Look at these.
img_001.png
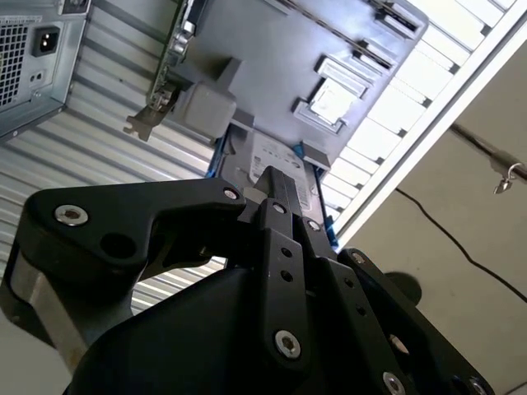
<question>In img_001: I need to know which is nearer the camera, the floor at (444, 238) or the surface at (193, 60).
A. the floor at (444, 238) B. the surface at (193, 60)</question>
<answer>B.</answer>
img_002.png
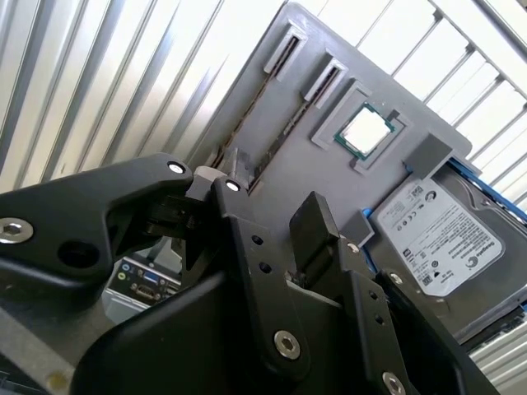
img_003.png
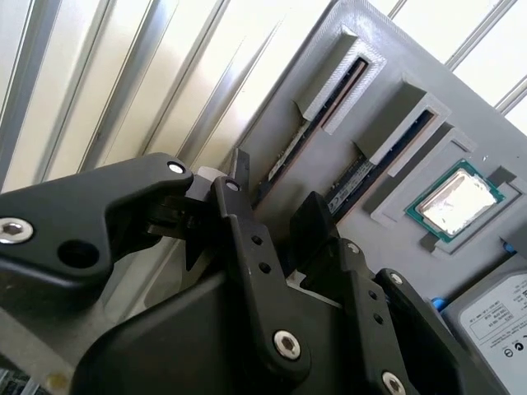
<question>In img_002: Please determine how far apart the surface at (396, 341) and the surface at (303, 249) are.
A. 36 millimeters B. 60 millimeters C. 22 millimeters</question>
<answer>B.</answer>
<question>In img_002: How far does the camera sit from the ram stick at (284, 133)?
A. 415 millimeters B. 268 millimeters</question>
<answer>B.</answer>
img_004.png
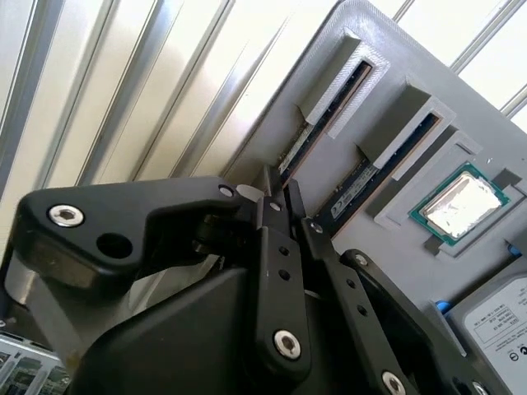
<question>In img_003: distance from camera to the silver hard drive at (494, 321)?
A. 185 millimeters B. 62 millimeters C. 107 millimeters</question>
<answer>A.</answer>
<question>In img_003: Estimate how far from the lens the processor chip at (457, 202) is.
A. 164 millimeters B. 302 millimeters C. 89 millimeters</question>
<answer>A.</answer>
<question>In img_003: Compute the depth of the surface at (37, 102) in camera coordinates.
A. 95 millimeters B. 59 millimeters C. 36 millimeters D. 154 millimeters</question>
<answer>D.</answer>
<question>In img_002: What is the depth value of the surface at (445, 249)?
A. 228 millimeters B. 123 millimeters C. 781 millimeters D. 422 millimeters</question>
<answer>A.</answer>
